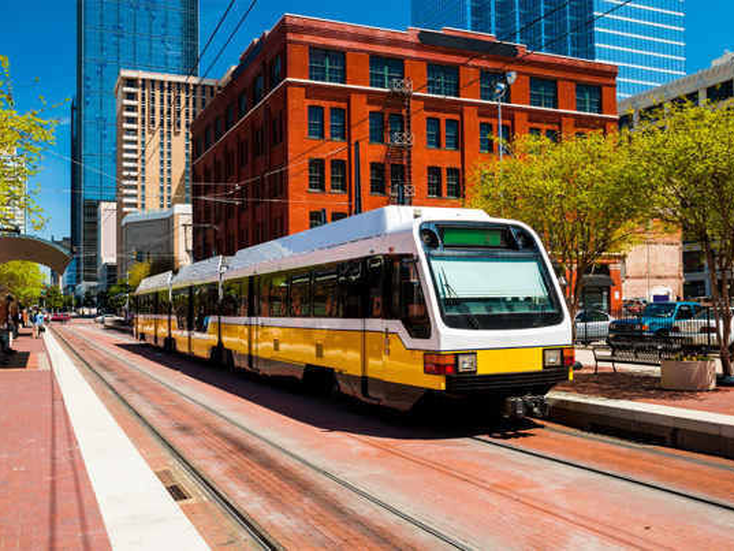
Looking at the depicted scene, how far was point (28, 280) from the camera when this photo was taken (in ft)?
154

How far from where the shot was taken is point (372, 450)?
896 centimetres

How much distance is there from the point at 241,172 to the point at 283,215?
10.3m

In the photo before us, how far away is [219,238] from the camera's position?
2235 inches

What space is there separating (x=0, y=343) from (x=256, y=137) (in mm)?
26989

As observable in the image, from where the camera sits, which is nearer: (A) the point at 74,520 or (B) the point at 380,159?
(A) the point at 74,520

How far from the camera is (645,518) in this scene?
6054 millimetres

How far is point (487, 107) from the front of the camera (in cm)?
4769

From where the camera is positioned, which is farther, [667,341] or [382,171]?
[382,171]

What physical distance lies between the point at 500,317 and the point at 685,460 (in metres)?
2.85

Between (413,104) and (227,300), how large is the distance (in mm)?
29529

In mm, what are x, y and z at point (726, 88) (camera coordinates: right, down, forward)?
(36354, -18952, 69724)

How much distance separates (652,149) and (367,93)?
32.9m

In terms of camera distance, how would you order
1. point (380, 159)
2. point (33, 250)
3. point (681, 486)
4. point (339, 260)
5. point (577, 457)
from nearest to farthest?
point (681, 486) < point (577, 457) < point (339, 260) < point (33, 250) < point (380, 159)

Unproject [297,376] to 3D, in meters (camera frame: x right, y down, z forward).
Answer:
(-1.42, 2.05, 13.79)

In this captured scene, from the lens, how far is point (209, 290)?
2065 cm

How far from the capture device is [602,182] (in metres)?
14.9

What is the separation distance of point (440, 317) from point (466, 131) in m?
39.4

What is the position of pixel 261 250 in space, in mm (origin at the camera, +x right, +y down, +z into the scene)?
(-2554, -597, 16465)

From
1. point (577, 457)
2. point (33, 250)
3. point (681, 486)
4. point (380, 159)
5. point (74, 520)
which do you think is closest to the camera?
point (74, 520)

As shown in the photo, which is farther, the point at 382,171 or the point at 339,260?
the point at 382,171

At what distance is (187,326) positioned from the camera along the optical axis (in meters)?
23.6

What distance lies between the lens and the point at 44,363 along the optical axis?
23.1 meters
